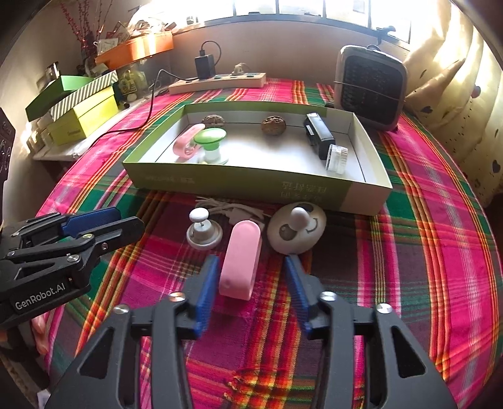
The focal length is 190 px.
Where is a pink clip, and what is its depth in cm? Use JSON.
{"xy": [238, 273], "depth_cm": 10.3}
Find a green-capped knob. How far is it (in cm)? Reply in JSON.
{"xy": [208, 138], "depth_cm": 17.3}
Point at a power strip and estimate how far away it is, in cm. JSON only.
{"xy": [250, 80], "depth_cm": 37.7}
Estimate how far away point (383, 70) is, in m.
0.172
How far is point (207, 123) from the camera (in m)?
0.217
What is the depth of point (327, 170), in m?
0.183
